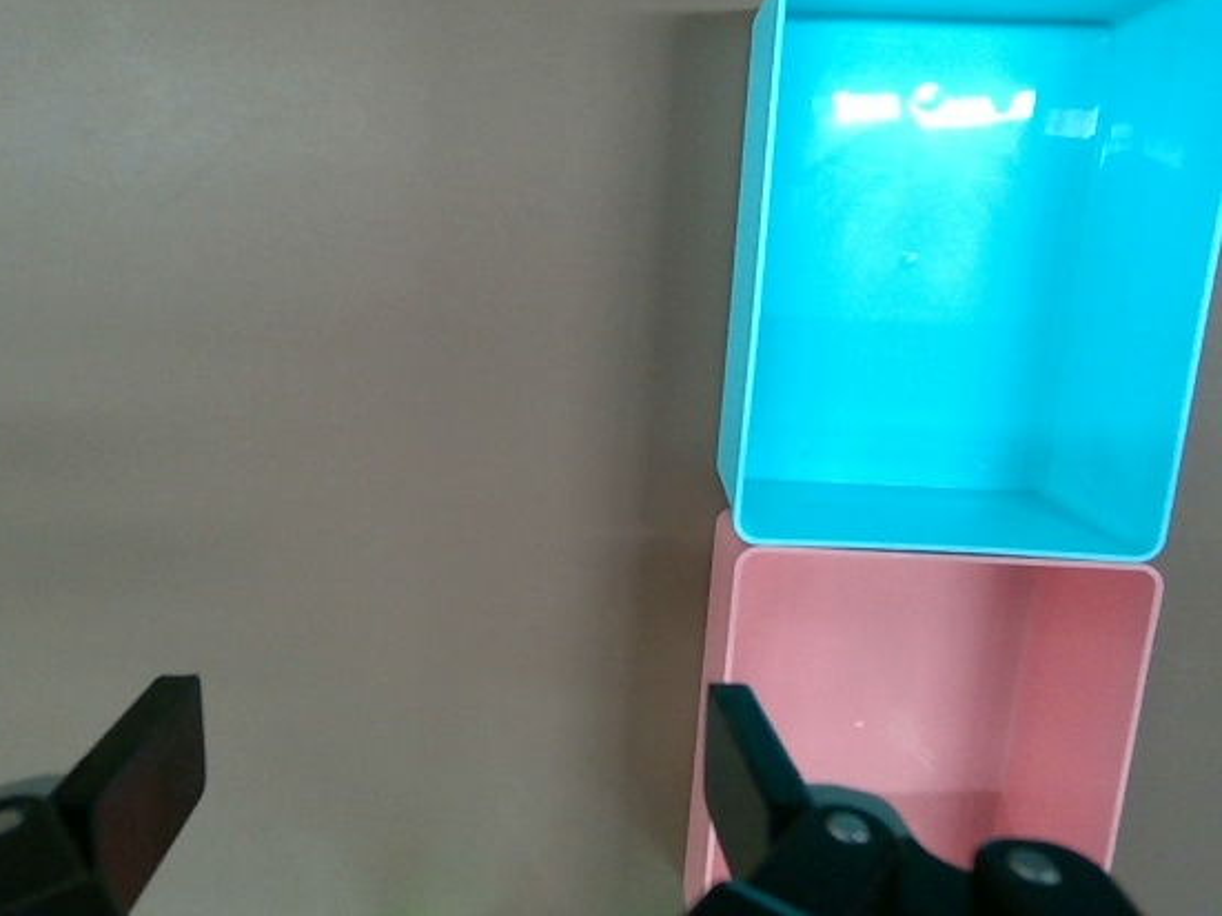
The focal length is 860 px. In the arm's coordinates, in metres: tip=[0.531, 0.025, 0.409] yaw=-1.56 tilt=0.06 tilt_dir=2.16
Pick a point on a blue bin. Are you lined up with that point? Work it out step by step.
Blue bin: at (755, 251)
Where the gripper would land: (524, 387)
Offset right in the image ≈ 0.128 m
Offset up in the image ≈ 0.086 m
Image right, in the arm's axes = (cos(yaw), sin(yaw)) = (cos(-1.56), sin(-1.56)) = (0.011, -1.000)
Image up, in the arm's axes = (-sin(yaw), cos(yaw)) = (1.000, 0.011)
Move = offset right * image right + offset up * image up = 0.128 * (0.011, -1.000) + 0.086 * (1.000, 0.011) = (0.087, -0.127) m
Goal = tip + move = (0.531, 0.025) + (0.087, -0.127) = (0.618, -0.102) m
Distance to move = sqrt(0.087^2 + (-0.127)^2) = 0.154 m
Lined up (within 0.02 m)? 0.154 >= 0.02, so no
